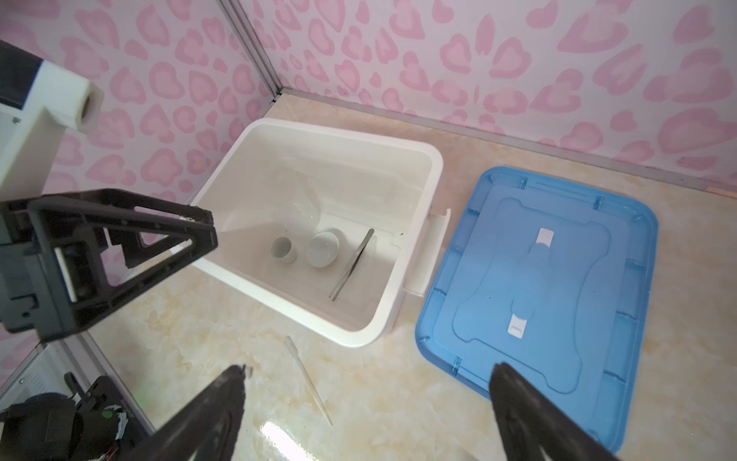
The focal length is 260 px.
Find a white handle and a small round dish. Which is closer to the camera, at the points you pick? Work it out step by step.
White handle: at (436, 226), depth: about 28.8 cm
Small round dish: at (321, 253), depth: about 46.3 cm
Compare the depths: 28.8 < 46.3
Closer to the camera: white handle
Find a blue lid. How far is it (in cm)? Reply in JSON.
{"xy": [538, 296], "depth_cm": 36.6}
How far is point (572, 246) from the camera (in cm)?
38.3
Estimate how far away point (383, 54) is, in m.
0.528
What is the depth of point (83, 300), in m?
0.136
